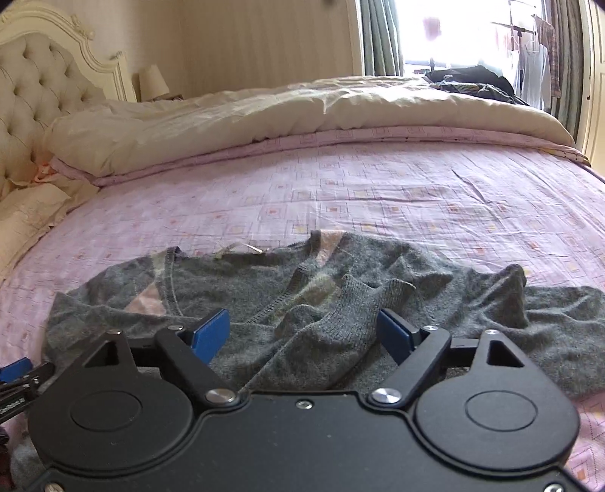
From where this photo was taken, how far away is pixel [141, 289]? Answer in m.
0.261 metres.

What's the camera depth reading for pixel [296, 63]? Answer in m.
1.701 metres.

Judge whether pixel [257, 215] lies more than 0.15 metres away from the camera.
Yes.

What distance separates pixel [330, 291] from the camera? Answer in m.
0.234 metres.

camera to pixel [316, 266] distance pls
Answer in m.
0.256 metres.

How far off is pixel [93, 230] from whoever took this picture? Answer in m.
0.415 metres.

At what distance from the camera does pixel [519, 176] appear? Answer in m.
0.387 metres.

